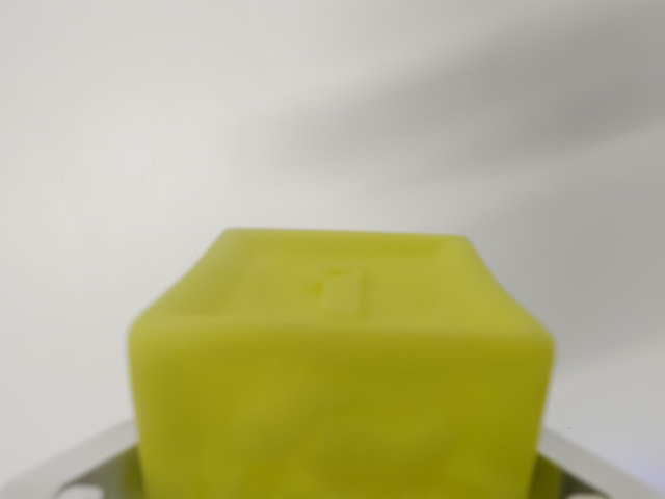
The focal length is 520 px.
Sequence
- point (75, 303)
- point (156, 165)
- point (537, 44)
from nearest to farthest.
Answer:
point (537, 44) → point (156, 165) → point (75, 303)

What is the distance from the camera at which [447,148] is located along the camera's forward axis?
357mm

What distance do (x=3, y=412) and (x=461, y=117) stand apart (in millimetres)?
413

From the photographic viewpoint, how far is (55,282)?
0.386 metres

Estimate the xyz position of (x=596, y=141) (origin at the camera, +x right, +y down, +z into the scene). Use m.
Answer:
(0.172, -0.073, 0.356)

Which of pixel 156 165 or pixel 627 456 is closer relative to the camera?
pixel 156 165

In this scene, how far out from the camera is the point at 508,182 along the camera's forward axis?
36.4 cm

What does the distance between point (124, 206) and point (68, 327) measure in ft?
0.349

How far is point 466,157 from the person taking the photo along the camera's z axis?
0.359 m

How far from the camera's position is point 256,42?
33.9 centimetres

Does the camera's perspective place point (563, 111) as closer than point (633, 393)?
Yes

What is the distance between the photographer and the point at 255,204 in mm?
369

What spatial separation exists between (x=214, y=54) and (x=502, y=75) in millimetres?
187

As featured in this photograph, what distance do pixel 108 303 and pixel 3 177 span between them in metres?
0.111

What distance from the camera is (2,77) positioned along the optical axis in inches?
13.62

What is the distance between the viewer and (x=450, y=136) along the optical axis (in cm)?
35.5

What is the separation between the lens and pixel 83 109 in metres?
0.352

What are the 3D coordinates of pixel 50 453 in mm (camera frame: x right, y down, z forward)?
(-234, 163, 427)

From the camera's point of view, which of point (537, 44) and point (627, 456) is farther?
point (627, 456)

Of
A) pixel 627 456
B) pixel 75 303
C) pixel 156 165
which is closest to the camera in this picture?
pixel 156 165

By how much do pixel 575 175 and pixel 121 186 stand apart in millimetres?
312

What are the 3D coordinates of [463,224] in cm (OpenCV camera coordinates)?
(8.7, -1.9, 37.3)

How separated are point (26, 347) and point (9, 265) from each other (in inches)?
2.57
